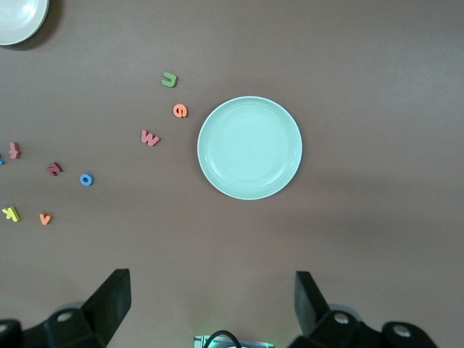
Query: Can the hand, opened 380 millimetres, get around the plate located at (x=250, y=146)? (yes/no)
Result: yes
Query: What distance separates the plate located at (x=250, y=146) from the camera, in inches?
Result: 21.7 inches, roughly.
